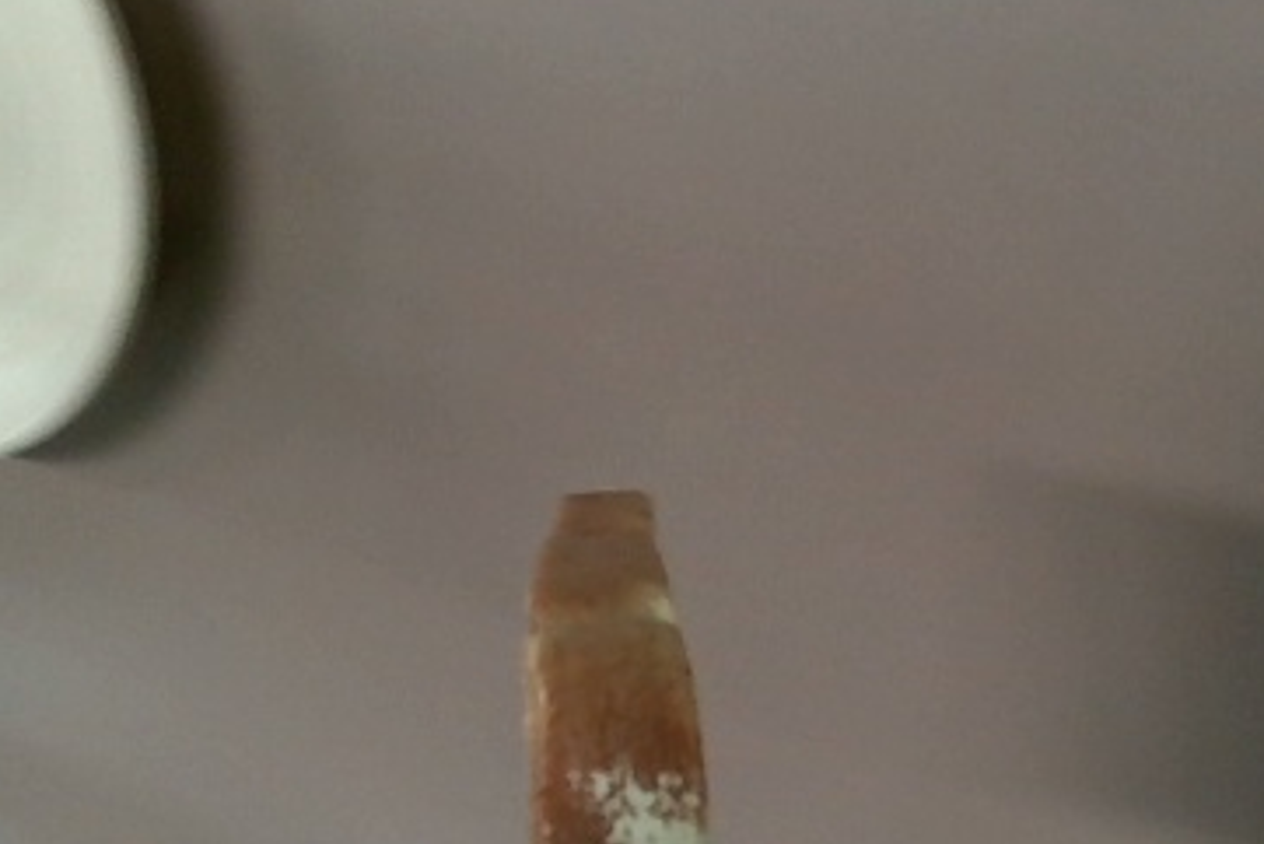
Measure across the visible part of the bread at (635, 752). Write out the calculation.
Actual size ≈ 1.9 cm
Edge pixels: (531, 757), (699, 750)
Apparent size = √((699 - 531)² + (757 - 750)²) = 168 px
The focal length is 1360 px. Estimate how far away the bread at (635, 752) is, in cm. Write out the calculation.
Depth = focal length × actual size / apparent size = 1360 × 1.9 / 168 = 15.4 cm
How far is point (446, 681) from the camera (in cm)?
60.2
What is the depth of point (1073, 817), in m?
0.520
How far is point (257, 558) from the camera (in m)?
0.616
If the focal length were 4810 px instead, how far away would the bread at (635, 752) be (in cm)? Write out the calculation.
Depth = focal length × actual size / apparent size = 4810 × 1.9 / 168 = 54.4 cm
